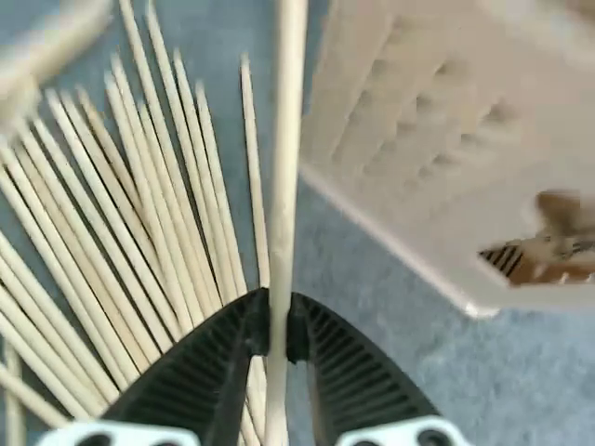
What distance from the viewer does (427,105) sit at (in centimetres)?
11.6

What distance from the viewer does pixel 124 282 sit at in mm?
203

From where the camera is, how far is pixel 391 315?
21.9cm

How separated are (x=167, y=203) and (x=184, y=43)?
0.091 meters

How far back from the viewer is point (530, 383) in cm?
22.0

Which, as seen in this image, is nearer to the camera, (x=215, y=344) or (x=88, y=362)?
(x=215, y=344)

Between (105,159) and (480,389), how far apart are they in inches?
8.87

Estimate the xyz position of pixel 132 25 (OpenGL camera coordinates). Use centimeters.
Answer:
(-9.6, 10.8, -22.9)

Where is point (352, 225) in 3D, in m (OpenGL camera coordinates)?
(0.024, -0.001, -0.226)

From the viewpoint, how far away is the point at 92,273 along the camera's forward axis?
0.658 ft

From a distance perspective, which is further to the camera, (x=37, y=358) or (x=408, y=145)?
(x=37, y=358)

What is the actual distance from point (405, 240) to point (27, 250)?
185mm

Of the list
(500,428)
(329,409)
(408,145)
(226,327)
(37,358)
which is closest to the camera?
(329,409)

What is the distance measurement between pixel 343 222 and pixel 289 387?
88mm

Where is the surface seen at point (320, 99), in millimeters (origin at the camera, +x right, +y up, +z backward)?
(4, 47, -157)

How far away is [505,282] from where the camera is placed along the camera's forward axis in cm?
17.5

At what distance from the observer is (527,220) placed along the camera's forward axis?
12.9 centimetres

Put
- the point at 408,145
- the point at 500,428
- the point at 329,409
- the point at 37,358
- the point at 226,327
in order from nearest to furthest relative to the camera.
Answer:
the point at 329,409 → the point at 226,327 → the point at 408,145 → the point at 37,358 → the point at 500,428

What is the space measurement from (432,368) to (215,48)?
0.209 m

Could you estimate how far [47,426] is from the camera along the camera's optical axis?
7.43 inches

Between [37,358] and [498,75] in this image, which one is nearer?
[498,75]

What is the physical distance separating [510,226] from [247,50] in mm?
173

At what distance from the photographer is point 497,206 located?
13.3 cm
